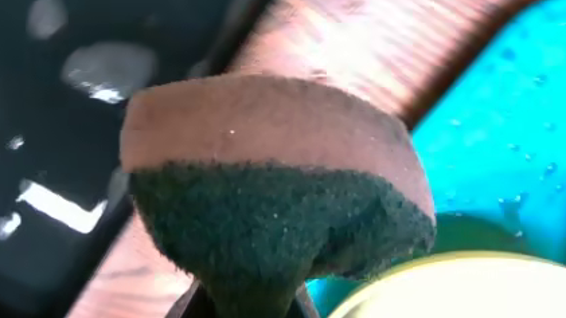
Question: which is nearer, the brown-and-green sponge located at (273, 184) or the point at (20, 38)
Answer: the brown-and-green sponge located at (273, 184)

Question: which is nearer, the point at (28, 95) or the point at (295, 248)
Answer: the point at (295, 248)

Question: which is nearer, the point at (500, 83) or the point at (15, 22)
Answer: the point at (15, 22)

